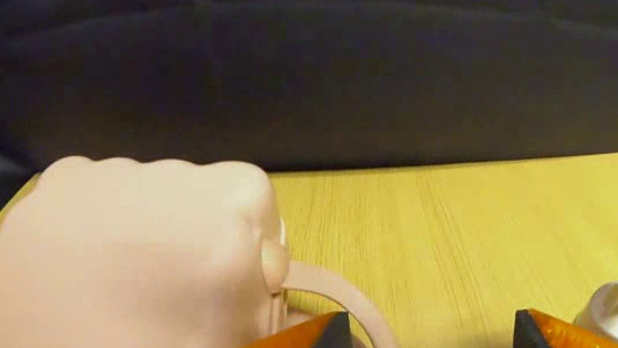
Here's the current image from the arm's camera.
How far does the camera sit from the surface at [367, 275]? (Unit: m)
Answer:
Maybe 0.332 m.
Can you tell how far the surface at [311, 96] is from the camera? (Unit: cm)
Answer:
Depth: 38.1 cm.
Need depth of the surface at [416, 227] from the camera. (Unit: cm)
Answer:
I'd say 37.9 cm.
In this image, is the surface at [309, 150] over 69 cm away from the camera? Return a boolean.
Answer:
false
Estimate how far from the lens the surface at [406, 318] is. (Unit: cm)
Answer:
28.3 cm.
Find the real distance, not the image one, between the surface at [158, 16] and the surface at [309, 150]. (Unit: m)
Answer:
Estimated: 0.243 m.
